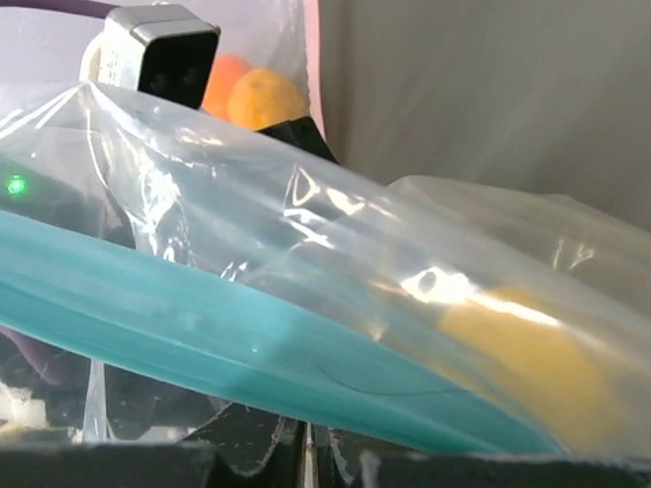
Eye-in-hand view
Seen from the camera, of the spot at (507, 53) and the spot at (567, 207) the further one is the spot at (507, 53).
The distance from the camera to the spot at (388, 434) is 80 millimeters.
The spot at (553, 15) appears at a camera distance of 268 millimeters.
Seen from the camera, the spot at (129, 29) lies at a depth of 205 millimeters.
The vector from the spot at (553, 15) to the spot at (129, 29) has a length of 200 millimeters.
The estimated depth of the spot at (264, 400) from the camera is 94 millimeters.
From the viewpoint of this photo, the spot at (52, 38) is 562 millimeters away.
